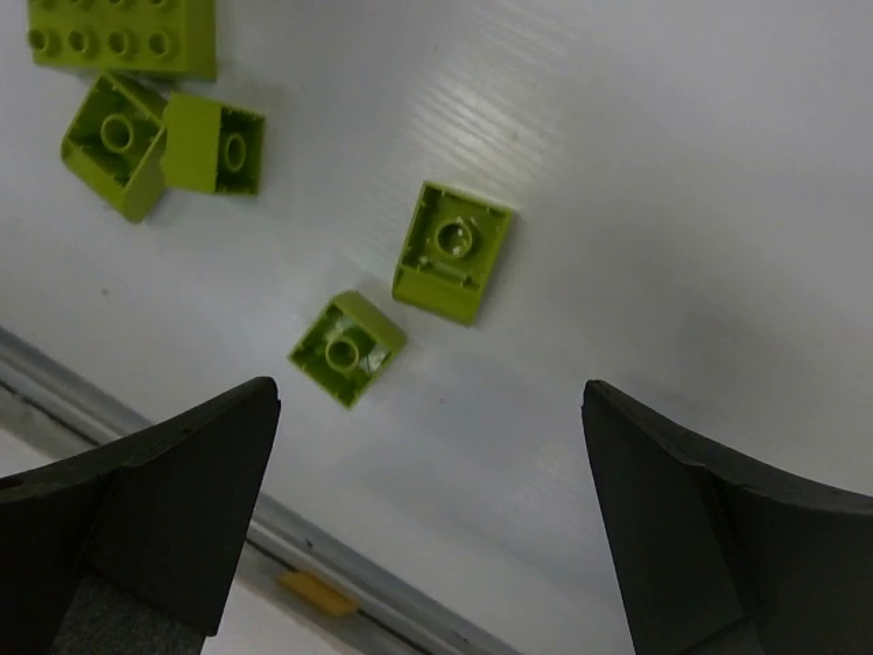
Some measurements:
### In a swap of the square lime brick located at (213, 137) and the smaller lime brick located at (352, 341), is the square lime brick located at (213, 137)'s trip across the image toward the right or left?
Right

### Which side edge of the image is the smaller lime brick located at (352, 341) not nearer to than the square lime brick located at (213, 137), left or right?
Left

